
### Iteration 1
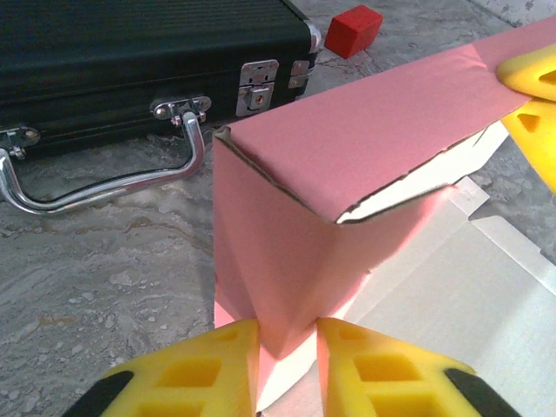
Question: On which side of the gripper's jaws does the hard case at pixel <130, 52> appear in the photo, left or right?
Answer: Left.

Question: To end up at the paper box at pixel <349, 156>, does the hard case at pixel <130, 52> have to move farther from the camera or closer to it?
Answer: Closer.

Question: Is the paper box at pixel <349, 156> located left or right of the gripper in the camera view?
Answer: Right.

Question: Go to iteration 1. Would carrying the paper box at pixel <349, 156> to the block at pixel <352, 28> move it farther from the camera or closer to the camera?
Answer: Farther.


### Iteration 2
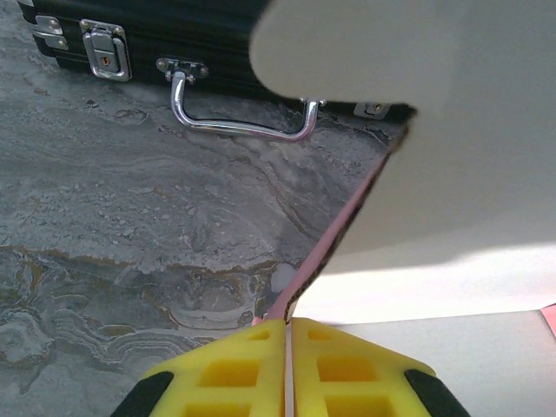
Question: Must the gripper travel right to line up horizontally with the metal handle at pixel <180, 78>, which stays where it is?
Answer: No.

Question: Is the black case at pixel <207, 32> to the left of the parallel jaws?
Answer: Yes.

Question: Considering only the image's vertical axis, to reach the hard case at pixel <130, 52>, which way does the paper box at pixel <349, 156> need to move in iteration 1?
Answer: Up.


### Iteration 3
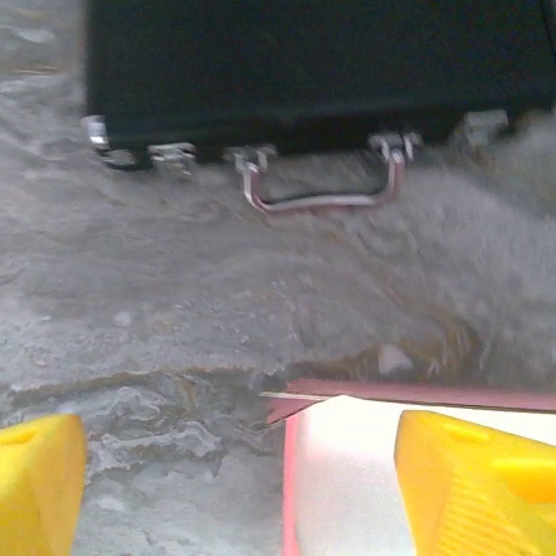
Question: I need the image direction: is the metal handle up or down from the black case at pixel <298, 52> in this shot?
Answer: Down.

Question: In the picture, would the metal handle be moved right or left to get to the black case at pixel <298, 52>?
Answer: Left.

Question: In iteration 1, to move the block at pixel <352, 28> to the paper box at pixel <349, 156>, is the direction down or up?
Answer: Down.

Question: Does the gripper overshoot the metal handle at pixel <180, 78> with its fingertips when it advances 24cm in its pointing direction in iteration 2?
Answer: Yes.

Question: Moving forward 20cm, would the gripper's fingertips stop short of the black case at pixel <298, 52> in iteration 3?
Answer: Yes.

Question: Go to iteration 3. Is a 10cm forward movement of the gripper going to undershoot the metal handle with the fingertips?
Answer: Yes.

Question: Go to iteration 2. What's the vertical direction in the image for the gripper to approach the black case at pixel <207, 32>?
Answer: Up.

